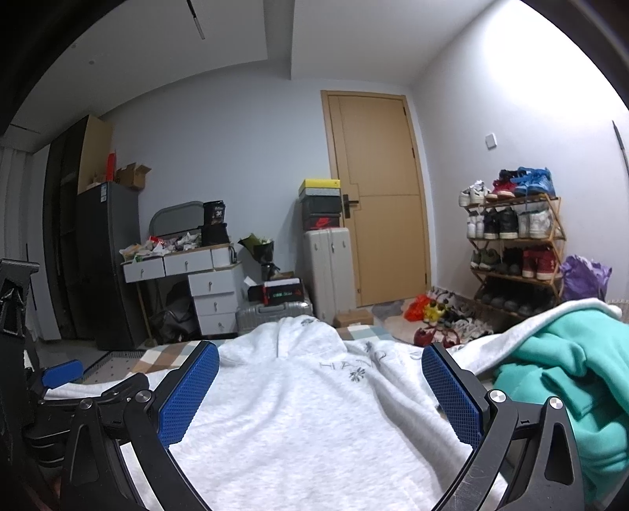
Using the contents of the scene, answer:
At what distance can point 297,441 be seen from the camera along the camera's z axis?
27.6 cm

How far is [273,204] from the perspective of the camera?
1.925 m

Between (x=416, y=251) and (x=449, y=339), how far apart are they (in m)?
1.189

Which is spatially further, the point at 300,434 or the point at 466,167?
the point at 466,167

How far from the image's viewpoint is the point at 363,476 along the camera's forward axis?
20.6cm

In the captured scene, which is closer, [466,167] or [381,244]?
[466,167]

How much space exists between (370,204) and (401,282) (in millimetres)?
766

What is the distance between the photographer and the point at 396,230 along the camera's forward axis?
210.0cm

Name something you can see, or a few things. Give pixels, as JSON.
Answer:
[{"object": "teal garment", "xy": [570, 385]}]

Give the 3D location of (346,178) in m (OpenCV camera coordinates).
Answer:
(0.220, -0.798, 1.992)

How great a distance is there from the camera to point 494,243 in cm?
123.5

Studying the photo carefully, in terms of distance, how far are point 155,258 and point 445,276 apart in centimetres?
240.1

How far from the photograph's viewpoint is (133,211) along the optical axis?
1.594 metres

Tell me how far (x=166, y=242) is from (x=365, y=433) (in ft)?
6.136

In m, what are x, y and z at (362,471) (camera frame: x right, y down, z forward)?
(0.050, 0.243, 0.214)

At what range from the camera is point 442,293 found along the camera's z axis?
1.818m

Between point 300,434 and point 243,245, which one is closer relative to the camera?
point 300,434

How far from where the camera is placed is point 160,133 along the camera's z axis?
64.30 inches
